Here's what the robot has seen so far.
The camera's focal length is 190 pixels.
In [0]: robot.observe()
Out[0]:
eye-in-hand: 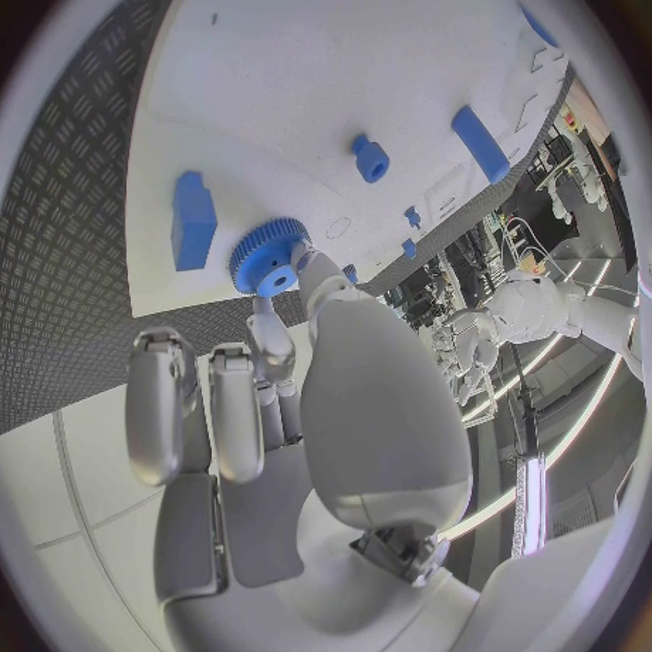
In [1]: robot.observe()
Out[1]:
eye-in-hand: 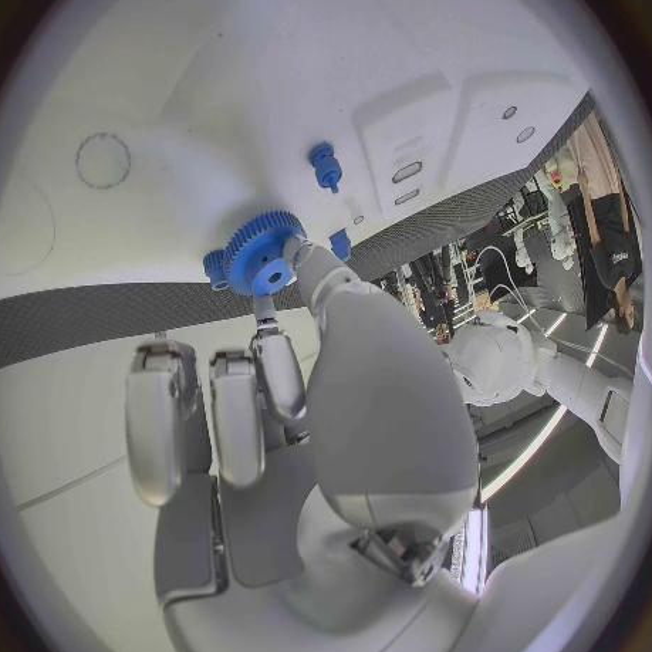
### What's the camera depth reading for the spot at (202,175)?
3 inches

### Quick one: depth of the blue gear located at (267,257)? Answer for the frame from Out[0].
5 inches

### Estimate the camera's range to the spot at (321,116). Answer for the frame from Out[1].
3 inches

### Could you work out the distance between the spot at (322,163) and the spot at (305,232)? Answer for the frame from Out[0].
2 inches

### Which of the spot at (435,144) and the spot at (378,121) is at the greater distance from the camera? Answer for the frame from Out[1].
the spot at (435,144)

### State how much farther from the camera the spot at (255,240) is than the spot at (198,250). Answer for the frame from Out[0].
2 inches

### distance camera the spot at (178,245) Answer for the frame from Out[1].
4 inches

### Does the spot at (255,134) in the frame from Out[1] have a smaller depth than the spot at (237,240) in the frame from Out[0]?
yes

